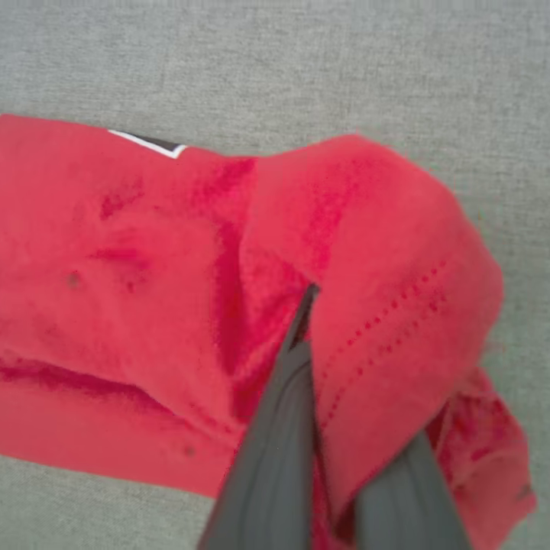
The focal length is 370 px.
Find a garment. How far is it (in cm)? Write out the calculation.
Position in the image: (82, 260)
Edge pixels: (175, 486), (199, 149)
Size in the image = √((199 - 175)² + (486 - 149)²) = 338 px
Real size ≈ 13.4 cm
Distance from the camera = focal length × real size / size in the image = 370 × 13.4 / 338 = 14.7 cm
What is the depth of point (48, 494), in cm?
16.0
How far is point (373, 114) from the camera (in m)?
0.144
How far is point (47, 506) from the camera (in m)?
0.160
